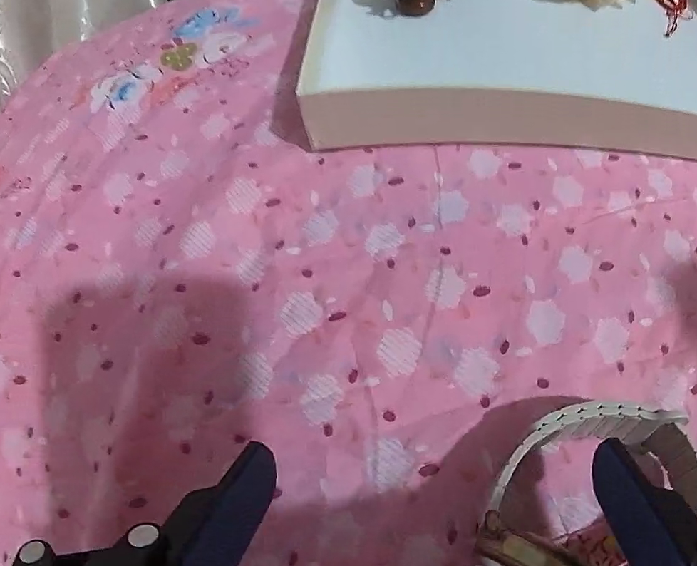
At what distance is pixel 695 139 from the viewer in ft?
0.51

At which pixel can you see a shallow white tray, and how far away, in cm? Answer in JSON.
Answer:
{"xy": [576, 125], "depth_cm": 16.6}

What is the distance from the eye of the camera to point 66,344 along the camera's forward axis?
16.4 centimetres

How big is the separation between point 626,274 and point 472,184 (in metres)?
0.07

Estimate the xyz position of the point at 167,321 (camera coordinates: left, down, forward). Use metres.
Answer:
(0.071, 0.013, 0.161)

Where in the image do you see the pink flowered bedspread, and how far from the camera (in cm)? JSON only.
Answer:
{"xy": [362, 303], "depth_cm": 15.6}

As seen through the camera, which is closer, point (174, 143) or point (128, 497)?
point (128, 497)

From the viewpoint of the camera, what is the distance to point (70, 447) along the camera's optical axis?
14.5cm

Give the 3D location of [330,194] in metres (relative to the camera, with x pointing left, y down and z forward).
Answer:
(0.008, -0.037, 0.182)

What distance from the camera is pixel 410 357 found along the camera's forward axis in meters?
0.14

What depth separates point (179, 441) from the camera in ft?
0.46

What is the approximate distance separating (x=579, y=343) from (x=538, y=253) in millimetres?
39

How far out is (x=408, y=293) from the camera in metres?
0.16

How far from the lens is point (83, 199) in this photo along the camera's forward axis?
19.5 centimetres

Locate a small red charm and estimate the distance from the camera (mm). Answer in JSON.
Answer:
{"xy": [672, 3], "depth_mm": 244}

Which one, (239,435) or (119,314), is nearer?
(239,435)

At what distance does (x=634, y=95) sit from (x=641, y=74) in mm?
28

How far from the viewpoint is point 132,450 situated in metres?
0.14

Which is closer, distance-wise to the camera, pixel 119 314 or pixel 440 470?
pixel 440 470

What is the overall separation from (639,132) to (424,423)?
0.526ft
